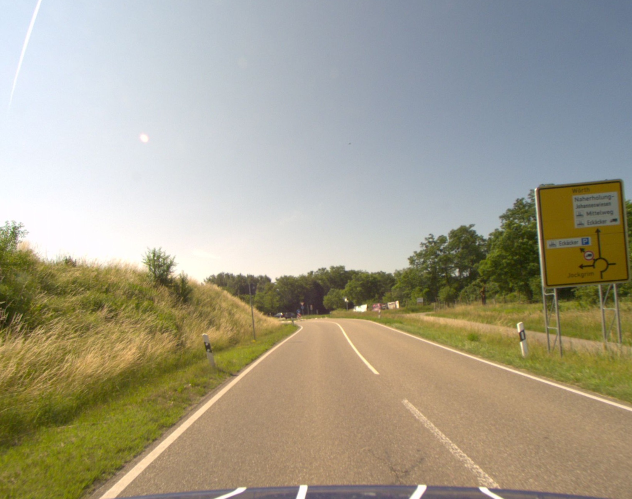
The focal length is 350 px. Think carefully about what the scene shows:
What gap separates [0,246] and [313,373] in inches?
379

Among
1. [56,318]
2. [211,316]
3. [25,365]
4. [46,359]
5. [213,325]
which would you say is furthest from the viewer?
[211,316]

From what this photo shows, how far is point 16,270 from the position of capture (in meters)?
10.1

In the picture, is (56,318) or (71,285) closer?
(56,318)

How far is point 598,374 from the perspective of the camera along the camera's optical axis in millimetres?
7315

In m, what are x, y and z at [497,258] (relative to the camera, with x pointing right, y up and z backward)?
(25.66, -1.62, -51.41)

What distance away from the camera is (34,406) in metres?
4.59

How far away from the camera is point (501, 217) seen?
7986 centimetres

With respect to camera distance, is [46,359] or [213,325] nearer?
[46,359]

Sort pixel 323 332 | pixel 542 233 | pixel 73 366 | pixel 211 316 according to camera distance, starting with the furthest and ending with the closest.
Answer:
pixel 323 332 > pixel 211 316 > pixel 542 233 > pixel 73 366

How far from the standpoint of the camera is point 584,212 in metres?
10.4

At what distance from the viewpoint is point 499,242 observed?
51.4 m

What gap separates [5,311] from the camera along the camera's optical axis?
26.2 ft

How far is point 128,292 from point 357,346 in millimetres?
9923

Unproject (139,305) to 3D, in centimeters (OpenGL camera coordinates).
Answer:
(-721, -230, -1382)

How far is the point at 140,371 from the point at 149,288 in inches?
479

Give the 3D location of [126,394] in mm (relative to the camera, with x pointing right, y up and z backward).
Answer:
(-3935, -2991, -6714)

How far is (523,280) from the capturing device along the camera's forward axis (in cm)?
4918

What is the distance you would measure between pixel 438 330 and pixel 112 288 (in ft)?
53.7

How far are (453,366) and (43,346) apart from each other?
9.46 metres

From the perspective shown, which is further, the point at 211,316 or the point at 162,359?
the point at 211,316

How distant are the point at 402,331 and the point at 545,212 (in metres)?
10.9

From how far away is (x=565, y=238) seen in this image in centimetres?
1029
